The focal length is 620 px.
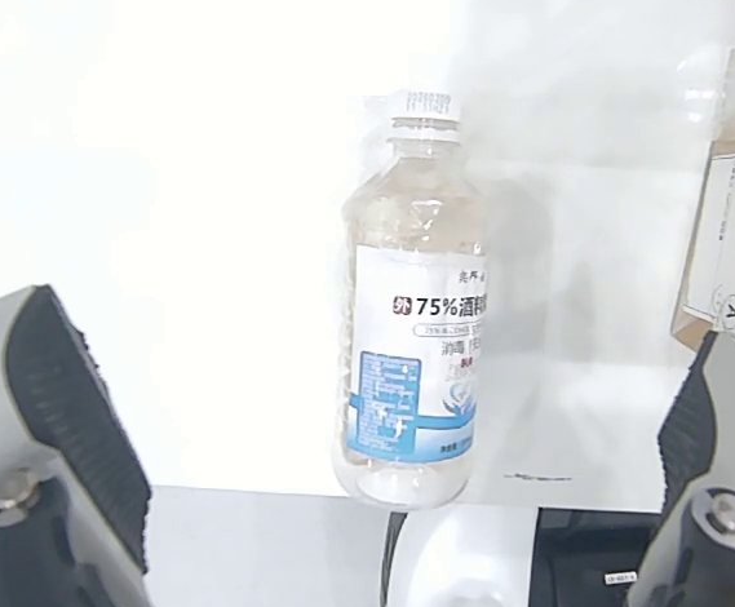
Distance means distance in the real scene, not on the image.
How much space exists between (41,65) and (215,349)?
0.518 feet

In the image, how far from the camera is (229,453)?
1.099 feet

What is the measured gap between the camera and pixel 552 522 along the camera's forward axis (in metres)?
0.395

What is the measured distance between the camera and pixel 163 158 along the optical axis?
298mm

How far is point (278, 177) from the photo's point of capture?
30.0cm

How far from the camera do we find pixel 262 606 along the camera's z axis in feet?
3.510

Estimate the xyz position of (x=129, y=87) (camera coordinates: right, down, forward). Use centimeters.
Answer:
(-11.2, -10.2, 29.1)

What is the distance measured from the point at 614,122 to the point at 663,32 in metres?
0.045

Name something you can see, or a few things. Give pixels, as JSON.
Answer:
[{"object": "clear bottle", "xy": [417, 292]}]

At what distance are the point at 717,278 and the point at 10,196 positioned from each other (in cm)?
33.4

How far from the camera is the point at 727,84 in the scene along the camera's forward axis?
0.916 feet

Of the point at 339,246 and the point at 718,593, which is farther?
the point at 339,246

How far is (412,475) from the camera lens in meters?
0.264

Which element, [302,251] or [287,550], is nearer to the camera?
[302,251]

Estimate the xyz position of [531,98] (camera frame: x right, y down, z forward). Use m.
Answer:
(0.077, -0.097, 0.289)

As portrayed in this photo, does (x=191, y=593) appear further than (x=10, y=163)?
Yes

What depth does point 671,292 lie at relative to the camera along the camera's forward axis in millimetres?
308

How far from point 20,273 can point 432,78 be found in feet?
0.746
